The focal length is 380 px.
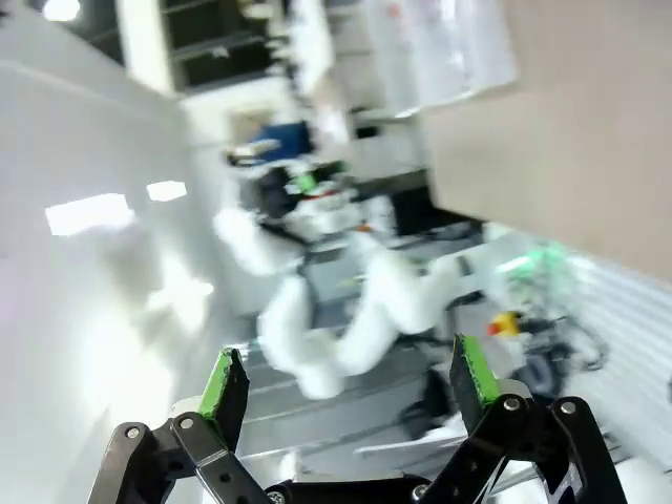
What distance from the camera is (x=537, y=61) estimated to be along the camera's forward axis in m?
0.484

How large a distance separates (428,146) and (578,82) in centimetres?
58.6

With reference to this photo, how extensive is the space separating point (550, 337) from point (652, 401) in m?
0.347

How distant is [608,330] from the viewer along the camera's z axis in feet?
2.128

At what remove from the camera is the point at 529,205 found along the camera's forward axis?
635 millimetres

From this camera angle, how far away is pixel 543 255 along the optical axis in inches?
32.39

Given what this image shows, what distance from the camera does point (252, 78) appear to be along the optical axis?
13.478 feet

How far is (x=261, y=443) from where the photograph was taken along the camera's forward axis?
13.219 ft

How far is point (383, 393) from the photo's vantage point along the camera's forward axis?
13.937 feet

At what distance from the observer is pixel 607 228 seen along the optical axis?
1.496 feet

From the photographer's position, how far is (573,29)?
383 millimetres

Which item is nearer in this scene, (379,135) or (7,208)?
(7,208)

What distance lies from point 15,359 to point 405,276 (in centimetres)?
196.8

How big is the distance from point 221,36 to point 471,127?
4.082m

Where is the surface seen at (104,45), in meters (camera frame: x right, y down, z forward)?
(-2.662, -2.454, 3.297)

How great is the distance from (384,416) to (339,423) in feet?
1.708

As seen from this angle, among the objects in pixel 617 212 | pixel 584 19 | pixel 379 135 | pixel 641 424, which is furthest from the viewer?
pixel 379 135

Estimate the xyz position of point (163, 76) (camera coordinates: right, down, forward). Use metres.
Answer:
(-1.970, -2.086, 3.675)

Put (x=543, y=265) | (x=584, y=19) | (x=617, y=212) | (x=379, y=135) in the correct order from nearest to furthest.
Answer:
(x=584, y=19) → (x=617, y=212) → (x=543, y=265) → (x=379, y=135)

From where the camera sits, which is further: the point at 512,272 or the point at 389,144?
the point at 389,144

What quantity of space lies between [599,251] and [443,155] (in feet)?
1.715

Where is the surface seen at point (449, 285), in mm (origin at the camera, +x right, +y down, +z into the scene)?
(276, 62, 902)

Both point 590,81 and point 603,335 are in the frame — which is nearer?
point 590,81
